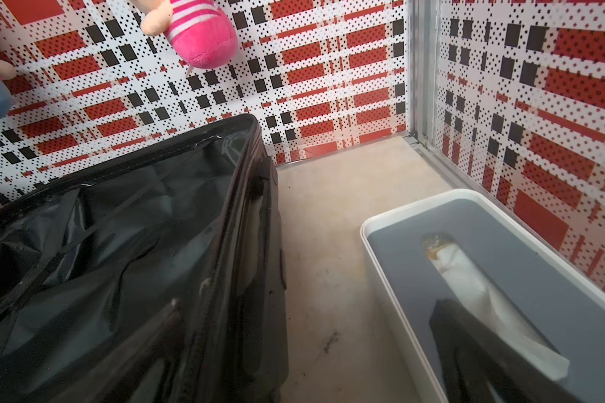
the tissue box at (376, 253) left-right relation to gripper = right
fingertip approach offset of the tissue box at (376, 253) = 0.129 m
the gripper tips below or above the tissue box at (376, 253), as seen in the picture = below
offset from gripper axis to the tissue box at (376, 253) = right 0.067 m; down 0.081 m
